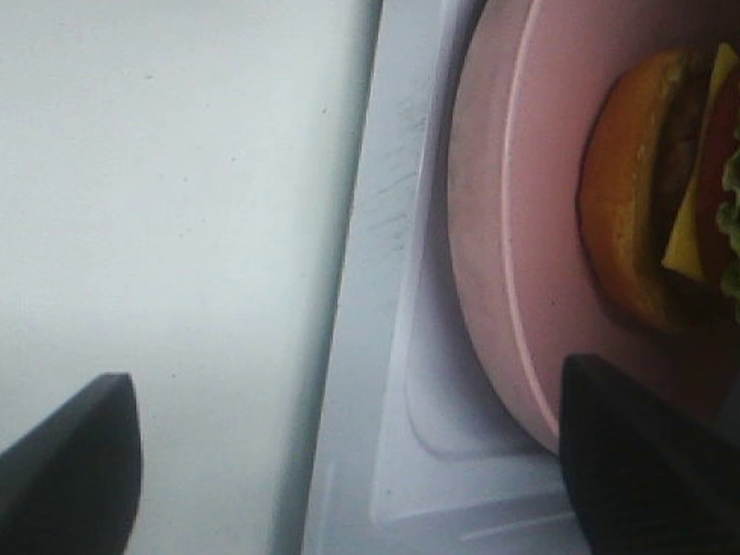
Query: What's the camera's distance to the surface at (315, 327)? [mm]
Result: Around 269 mm
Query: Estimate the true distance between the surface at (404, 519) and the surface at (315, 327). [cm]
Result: Around 7.0 cm
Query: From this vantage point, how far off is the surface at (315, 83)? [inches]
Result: Around 10.1 in
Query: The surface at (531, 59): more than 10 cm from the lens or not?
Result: Yep
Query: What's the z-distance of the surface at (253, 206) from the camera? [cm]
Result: Around 24.4 cm
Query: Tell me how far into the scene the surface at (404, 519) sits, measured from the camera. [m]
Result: Around 0.242 m
